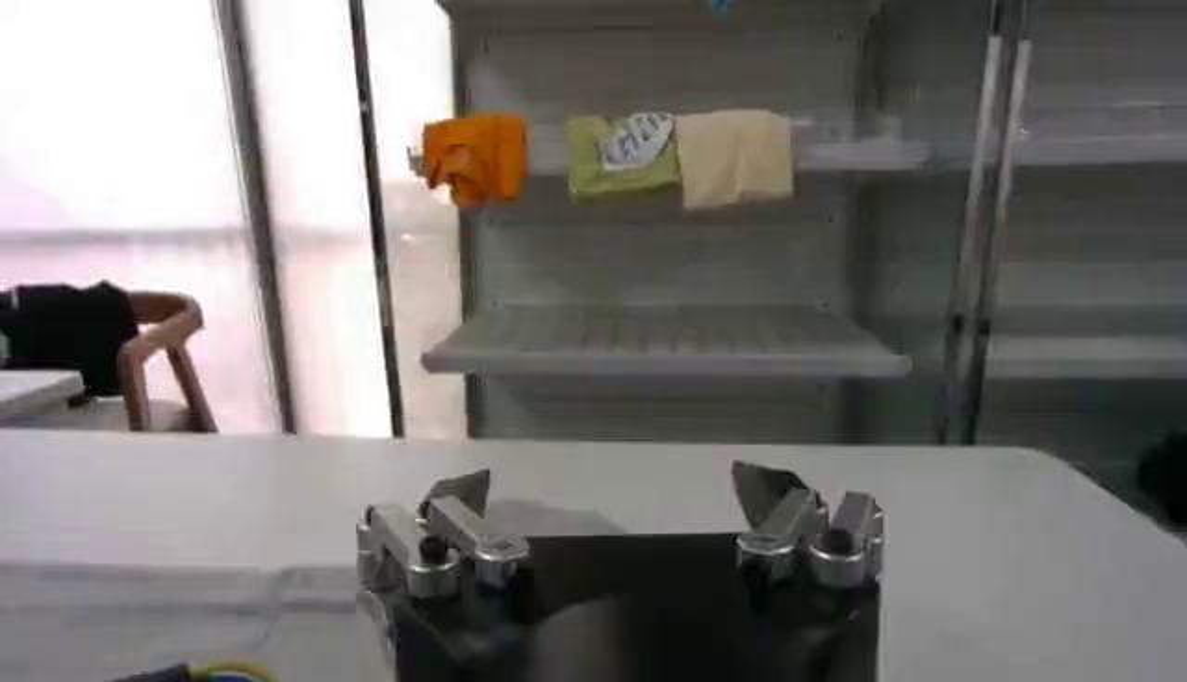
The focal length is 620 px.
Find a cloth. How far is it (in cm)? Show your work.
Pixel: (731, 143)
Edges: (679, 163), (791, 152)
Size in pixels = √((791 - 679)² + (163 - 152)²) = 113 px
True size ≈ 19.0 cm
Distance = focal length · true size / size in pixels = 620 · 19.0 / 113 = 104.2 cm
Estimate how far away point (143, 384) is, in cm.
137.1
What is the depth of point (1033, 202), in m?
1.31
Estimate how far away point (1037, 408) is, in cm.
139.9
